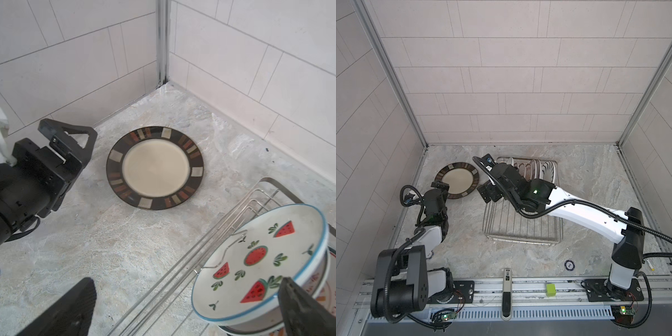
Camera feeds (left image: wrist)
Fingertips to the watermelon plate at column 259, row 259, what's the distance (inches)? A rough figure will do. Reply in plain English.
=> The distance separating the watermelon plate at column 259, row 259 from the fingertips is 7 inches.
